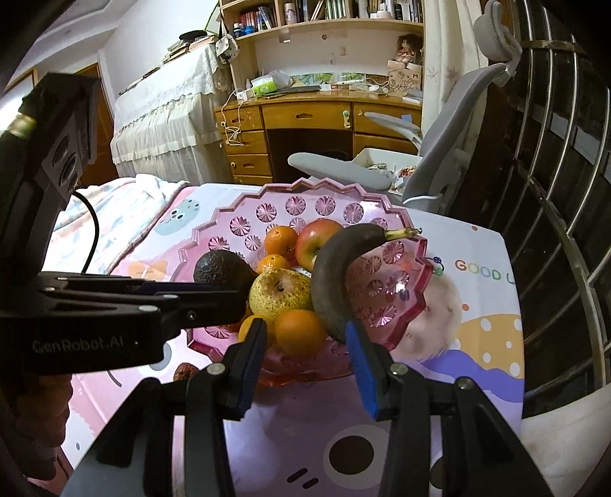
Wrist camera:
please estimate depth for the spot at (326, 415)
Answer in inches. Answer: Its depth is about 7.2 in.
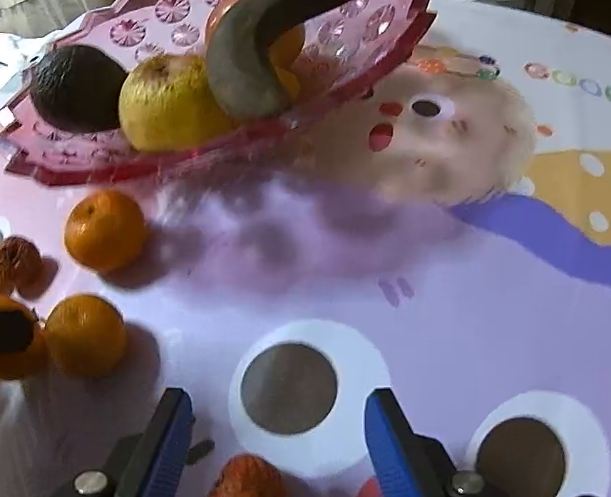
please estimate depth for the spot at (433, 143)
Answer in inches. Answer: Its depth is about 9.4 in.
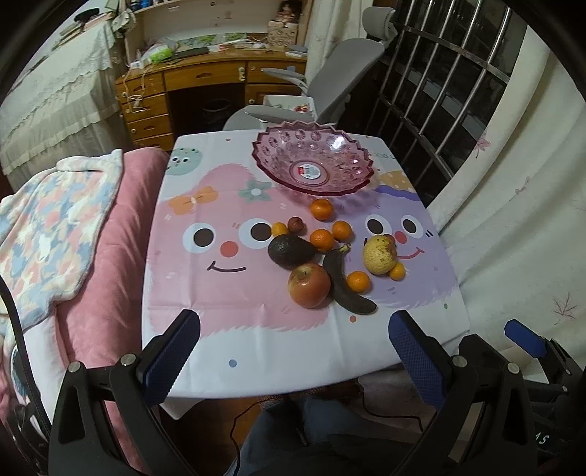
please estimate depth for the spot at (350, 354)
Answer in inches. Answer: Its depth is about 13.2 in.
